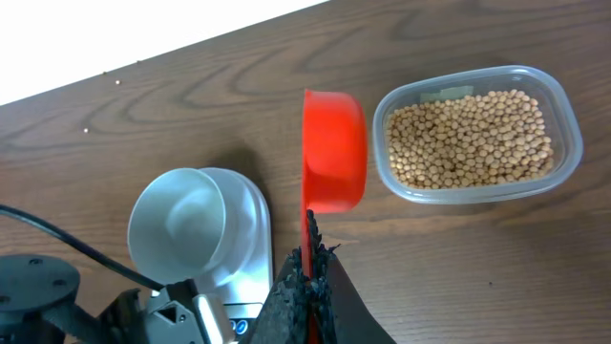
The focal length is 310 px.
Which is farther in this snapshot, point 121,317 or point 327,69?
point 327,69

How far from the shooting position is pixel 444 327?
0.959 feet

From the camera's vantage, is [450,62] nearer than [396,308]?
No

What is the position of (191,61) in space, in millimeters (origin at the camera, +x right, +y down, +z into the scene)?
(-181, -177, 505)

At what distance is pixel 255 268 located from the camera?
0.341 m

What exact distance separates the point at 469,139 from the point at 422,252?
122 mm

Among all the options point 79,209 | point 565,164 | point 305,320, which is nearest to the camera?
point 305,320

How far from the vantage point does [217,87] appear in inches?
18.51

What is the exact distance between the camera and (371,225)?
0.341 metres

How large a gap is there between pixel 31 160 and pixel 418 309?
66.9 centimetres

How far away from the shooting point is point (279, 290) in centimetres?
7.2

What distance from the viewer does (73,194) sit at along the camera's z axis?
0.492m

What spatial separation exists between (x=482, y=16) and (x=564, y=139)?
0.679 ft

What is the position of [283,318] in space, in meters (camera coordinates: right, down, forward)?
(-0.004, 0.029, 0.061)

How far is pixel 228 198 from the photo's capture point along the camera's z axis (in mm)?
327

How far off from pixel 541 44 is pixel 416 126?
7.53 inches

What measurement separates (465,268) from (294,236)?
7.12 inches

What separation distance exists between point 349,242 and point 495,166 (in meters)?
0.160

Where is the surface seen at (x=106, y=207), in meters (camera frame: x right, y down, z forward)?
(-0.295, 0.057, 0.463)

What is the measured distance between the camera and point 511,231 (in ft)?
0.983

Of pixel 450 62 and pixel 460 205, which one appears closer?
pixel 460 205

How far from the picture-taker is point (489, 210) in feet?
1.021

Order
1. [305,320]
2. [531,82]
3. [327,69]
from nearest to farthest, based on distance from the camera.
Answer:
1. [305,320]
2. [531,82]
3. [327,69]
